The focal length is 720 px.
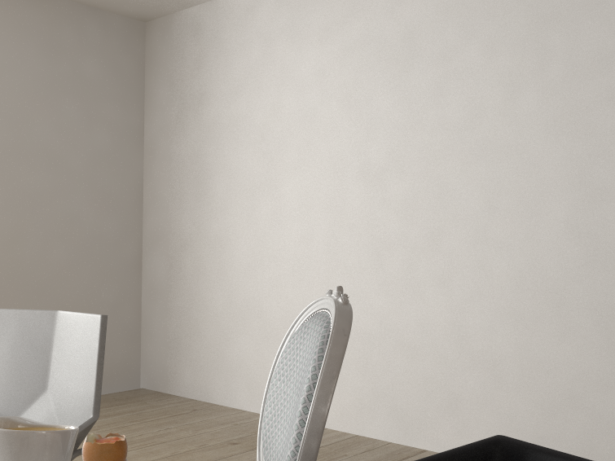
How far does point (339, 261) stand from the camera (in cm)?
360

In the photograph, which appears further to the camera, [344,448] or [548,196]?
[344,448]

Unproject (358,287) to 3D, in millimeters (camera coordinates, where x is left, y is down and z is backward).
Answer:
(-246, 280, -3517)

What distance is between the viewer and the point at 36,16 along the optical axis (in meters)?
4.17

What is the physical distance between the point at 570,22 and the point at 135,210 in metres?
2.90

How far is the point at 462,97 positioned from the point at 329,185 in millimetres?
835

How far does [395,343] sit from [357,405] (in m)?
0.39

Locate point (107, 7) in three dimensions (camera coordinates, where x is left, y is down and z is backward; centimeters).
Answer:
(123, -137, -446)

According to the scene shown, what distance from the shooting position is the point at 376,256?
3.45 meters

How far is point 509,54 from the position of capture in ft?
9.89

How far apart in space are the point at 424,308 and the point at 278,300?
36.1 inches

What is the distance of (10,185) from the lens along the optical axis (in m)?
4.05

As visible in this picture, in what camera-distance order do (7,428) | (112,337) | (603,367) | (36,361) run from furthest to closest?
(112,337)
(603,367)
(36,361)
(7,428)

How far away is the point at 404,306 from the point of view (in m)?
3.34

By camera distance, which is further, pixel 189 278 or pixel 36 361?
pixel 189 278

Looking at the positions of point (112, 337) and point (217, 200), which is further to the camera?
point (112, 337)

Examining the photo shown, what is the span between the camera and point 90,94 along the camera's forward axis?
4.43m

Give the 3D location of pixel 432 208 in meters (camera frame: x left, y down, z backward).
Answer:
(-0.56, -0.10, -3.25)

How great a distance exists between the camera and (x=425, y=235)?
3268 mm

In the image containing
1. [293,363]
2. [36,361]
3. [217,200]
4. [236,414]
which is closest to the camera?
[293,363]

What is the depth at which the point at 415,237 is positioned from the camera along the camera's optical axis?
3305mm

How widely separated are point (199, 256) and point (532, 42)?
2.27 metres

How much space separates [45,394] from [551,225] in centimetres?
200
